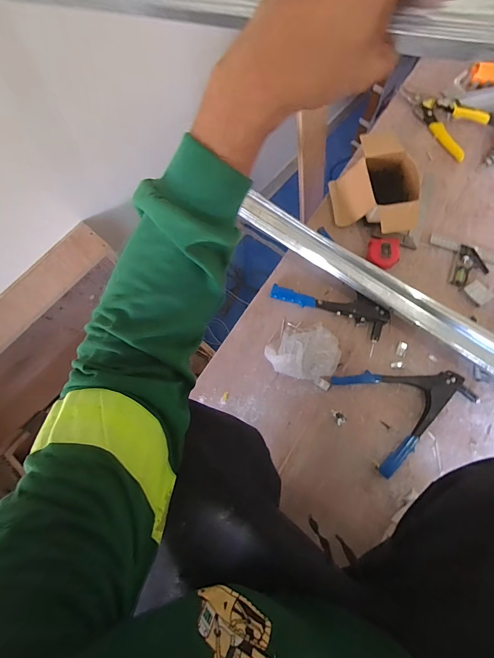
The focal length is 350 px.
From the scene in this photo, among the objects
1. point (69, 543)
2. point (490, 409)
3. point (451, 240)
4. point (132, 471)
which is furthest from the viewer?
point (451, 240)

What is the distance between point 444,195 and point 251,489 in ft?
2.511

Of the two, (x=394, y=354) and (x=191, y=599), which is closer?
(x=191, y=599)

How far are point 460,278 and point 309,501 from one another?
0.550 meters

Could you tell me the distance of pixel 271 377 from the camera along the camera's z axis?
0.718 m

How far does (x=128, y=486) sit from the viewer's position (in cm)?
23.7

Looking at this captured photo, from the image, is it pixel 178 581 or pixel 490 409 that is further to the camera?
pixel 490 409

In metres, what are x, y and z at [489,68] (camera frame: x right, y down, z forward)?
(0.556, -0.598, 0.807)

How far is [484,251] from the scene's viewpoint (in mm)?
753

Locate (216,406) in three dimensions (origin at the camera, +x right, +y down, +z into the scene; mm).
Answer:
(-62, 157, 716)

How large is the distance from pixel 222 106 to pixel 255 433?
1.157 feet

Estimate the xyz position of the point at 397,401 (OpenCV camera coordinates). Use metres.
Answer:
(0.301, 0.144, 0.702)

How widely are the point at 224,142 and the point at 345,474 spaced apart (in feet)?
2.088

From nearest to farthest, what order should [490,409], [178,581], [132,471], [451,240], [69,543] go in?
[69,543] < [132,471] < [178,581] < [490,409] < [451,240]

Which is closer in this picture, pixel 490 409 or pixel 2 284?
pixel 490 409

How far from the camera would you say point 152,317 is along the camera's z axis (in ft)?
0.886

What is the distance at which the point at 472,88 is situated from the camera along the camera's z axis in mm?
837

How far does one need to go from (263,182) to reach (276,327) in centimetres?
98.3

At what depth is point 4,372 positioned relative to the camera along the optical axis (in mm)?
947

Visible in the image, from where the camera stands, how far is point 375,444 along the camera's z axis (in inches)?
27.12

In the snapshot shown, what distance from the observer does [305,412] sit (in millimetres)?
703

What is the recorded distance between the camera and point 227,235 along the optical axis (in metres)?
0.268

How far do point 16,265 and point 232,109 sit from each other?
0.851m
